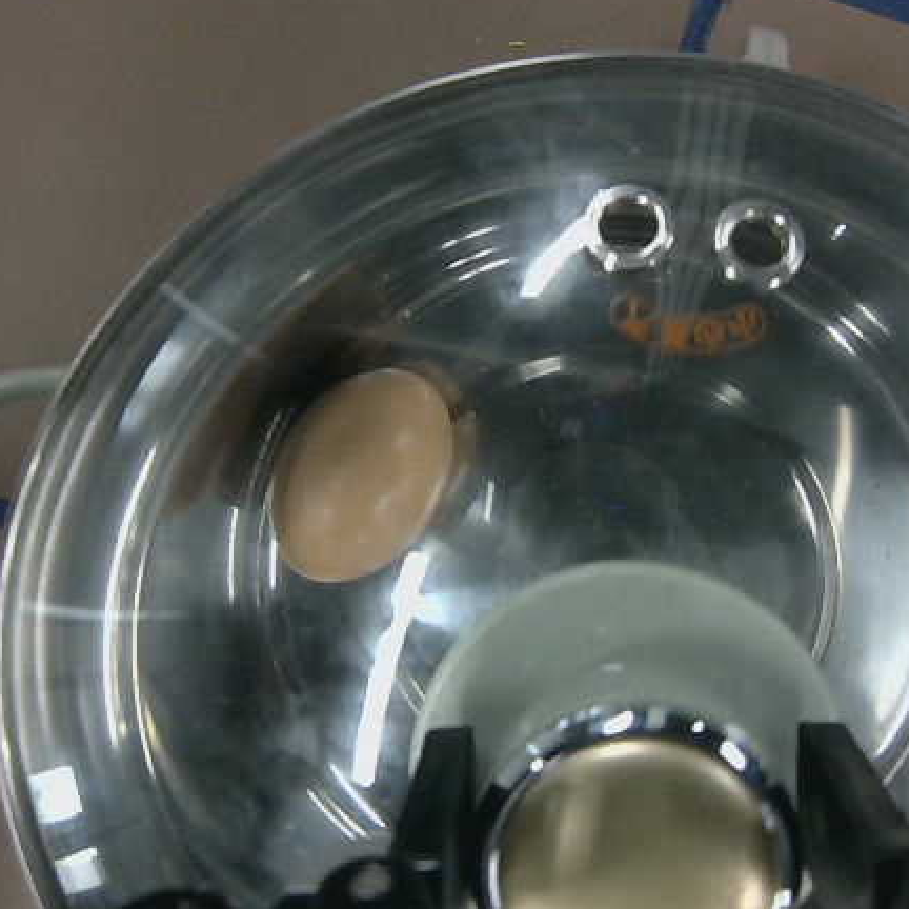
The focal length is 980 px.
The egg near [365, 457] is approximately 43 mm in width.
